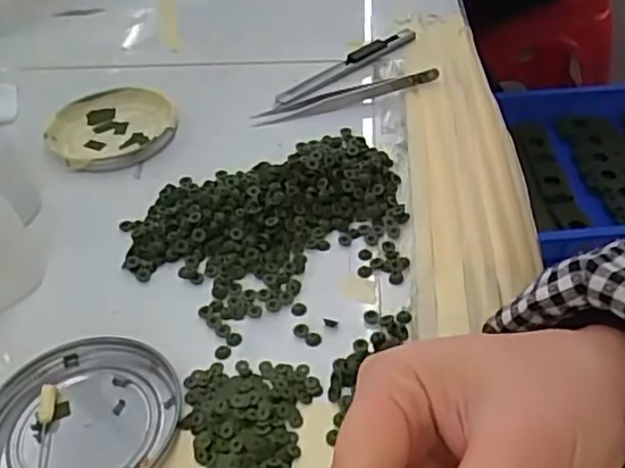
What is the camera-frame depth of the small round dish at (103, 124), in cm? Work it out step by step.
Opposite edges: (44, 143), (177, 116)
Real span parallel to the image plane ≈ 8.7 cm
Apparent span = sqrt((177 - 44)^2 + (143 - 116)^2) = 136 px
Focal length ≈ 670 px
Distance from the camera = focal length * real span / apparent span = 670 * 8.7 / 136 = 42.9 cm
